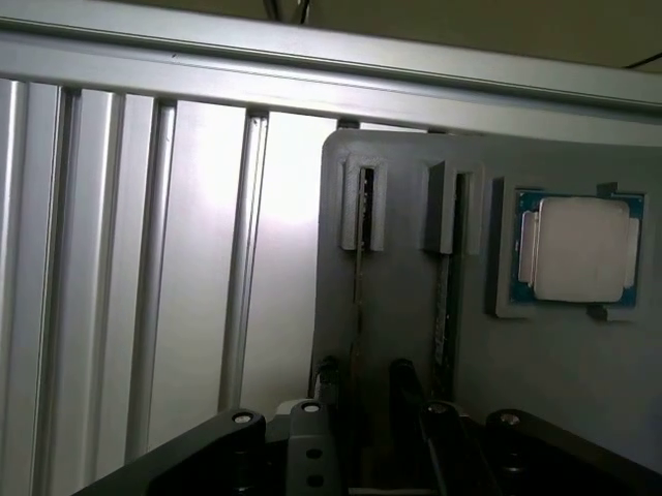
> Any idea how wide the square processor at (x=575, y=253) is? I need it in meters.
About 0.051 meters.
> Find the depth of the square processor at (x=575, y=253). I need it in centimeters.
About 16.1 centimeters.
